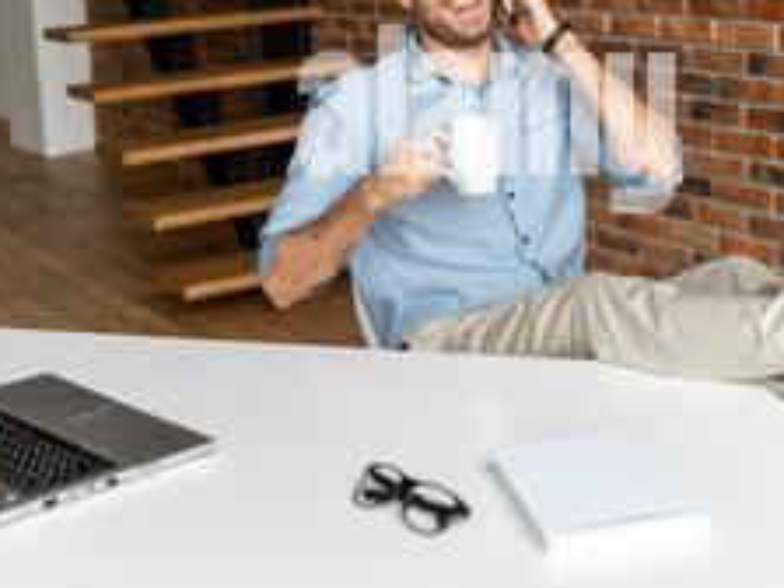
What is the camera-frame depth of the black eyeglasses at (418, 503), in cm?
132.4
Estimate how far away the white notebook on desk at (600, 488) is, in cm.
127.3
